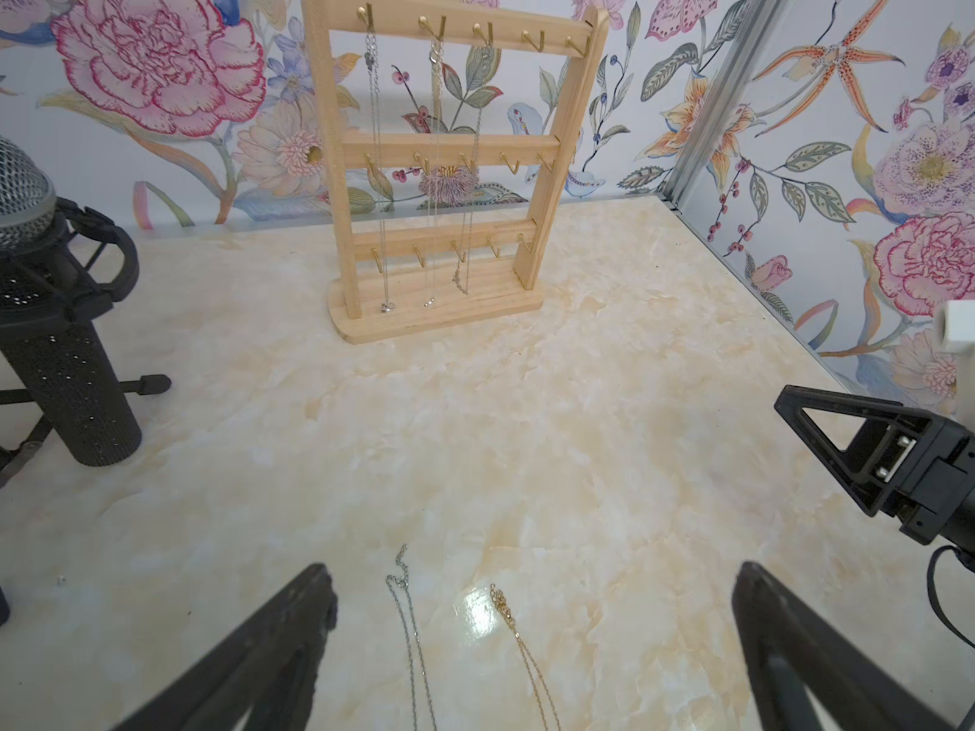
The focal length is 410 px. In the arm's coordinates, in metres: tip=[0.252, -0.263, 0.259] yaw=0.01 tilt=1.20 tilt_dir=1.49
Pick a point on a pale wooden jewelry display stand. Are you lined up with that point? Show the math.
Pale wooden jewelry display stand: pixel (502, 285)
Spot straight below the gripper: (448, 687)
Gap right in the picture: about 0.014 m
Gap up in the picture: about 0.377 m
Picture right, in the arm's axes = (cos(yaw), sin(yaw)) = (cos(0.01), sin(0.01)) = (1.000, 0.010)
Picture up, in the arm's axes = (-sin(yaw), cos(yaw)) = (-0.010, 1.000)
Move = gap right * picture right + gap up * picture up = 0.014 * (1.000, 0.010) + 0.377 * (-0.010, 1.000) = (0.010, 0.377) m
New position = tip + move = (0.252, -0.263) + (0.010, 0.377) = (0.262, 0.114) m
Distance to move = sqrt(0.010^2 + 0.377^2) = 0.377 m
Lined up (within 0.02 m)? 0.377 >= 0.02, so no
